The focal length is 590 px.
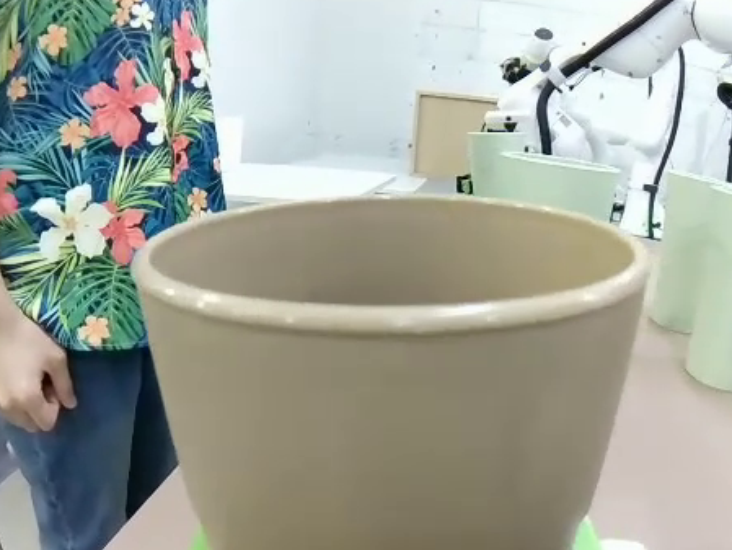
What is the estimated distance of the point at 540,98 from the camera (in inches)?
39.18

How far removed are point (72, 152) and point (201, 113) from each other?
183mm

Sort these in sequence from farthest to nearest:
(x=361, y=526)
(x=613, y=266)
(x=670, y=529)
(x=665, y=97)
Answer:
(x=665, y=97) → (x=670, y=529) → (x=613, y=266) → (x=361, y=526)

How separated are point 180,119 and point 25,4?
217 millimetres

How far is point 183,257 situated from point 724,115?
11.586 ft

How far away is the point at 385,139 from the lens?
372.2cm

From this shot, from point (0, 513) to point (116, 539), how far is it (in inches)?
61.05

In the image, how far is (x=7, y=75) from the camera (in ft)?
1.50

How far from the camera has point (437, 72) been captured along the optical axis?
3575 millimetres

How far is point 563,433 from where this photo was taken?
0.06 m

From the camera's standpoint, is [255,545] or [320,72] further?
[320,72]

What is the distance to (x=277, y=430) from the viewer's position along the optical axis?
0.06 m

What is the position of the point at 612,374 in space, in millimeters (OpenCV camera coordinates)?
(30, 12, 67)

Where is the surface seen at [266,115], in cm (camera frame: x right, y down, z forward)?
(-48.8, -80.3, 285.8)

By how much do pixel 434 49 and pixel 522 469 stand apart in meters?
3.79

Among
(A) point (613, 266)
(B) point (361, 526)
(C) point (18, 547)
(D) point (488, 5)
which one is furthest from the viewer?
(D) point (488, 5)

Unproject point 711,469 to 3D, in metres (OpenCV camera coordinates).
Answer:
(0.215, 0.114, 0.307)

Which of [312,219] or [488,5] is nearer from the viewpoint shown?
[312,219]

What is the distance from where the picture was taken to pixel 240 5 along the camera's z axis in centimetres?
235.0

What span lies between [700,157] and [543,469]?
11.428 feet

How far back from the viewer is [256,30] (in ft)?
8.43

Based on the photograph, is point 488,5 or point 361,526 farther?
point 488,5

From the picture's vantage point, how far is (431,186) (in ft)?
7.21
